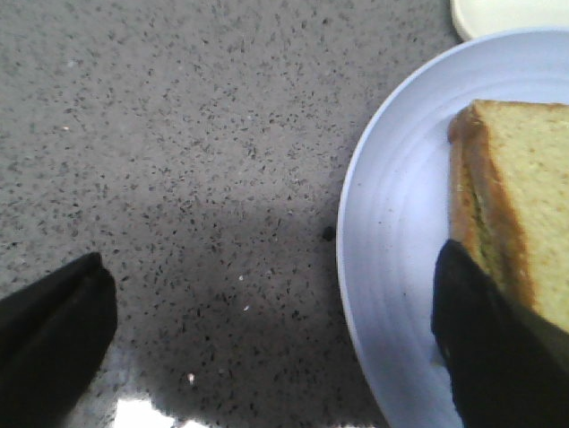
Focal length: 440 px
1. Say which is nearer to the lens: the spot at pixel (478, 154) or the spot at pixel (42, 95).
spot at pixel (478, 154)
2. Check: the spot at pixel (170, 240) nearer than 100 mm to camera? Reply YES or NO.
NO
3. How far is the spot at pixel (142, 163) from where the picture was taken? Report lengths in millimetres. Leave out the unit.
215
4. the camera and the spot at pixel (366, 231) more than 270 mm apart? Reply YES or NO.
NO
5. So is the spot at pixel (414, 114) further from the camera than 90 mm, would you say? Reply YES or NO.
YES
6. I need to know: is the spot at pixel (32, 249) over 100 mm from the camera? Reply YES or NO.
YES
